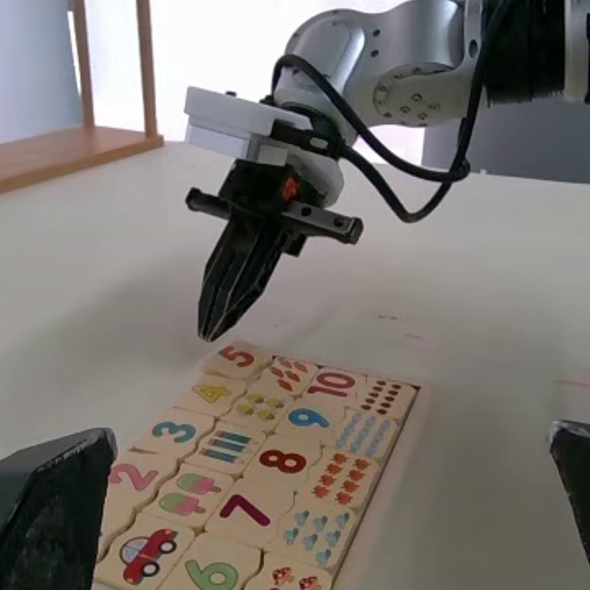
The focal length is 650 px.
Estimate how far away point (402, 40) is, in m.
0.343
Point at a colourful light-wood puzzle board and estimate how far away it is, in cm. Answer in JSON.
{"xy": [249, 502], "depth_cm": 26.7}
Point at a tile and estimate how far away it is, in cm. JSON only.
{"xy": [202, 585], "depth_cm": 22.9}
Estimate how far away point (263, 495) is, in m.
0.272
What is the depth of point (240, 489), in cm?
27.4
